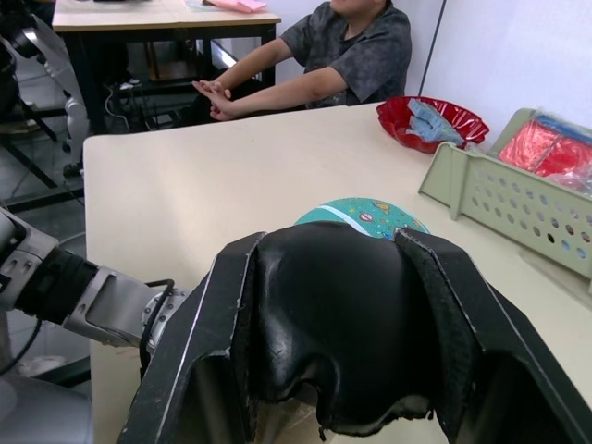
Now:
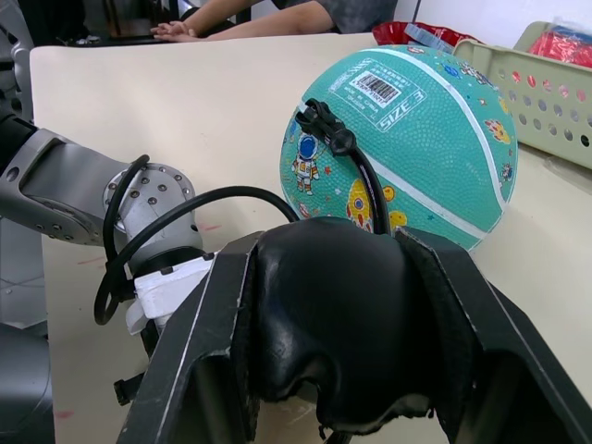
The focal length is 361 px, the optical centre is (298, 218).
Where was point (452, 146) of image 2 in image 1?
hidden
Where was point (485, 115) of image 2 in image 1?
hidden
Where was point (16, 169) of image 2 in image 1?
[83, 305]
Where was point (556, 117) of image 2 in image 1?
[525, 215]
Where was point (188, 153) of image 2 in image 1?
[205, 248]
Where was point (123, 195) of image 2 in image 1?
[154, 319]
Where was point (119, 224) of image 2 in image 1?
[151, 341]
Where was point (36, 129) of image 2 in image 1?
[97, 270]
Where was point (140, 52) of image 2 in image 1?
[172, 135]
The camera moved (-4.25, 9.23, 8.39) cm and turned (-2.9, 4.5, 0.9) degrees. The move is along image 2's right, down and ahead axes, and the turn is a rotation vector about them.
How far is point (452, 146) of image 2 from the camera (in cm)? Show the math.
Match in image 1: hidden, so can't triangulate
Depth ≈ 21.7 cm
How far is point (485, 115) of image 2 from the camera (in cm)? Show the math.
Match in image 1: hidden, so can't triangulate
Depth ≈ 22.5 cm
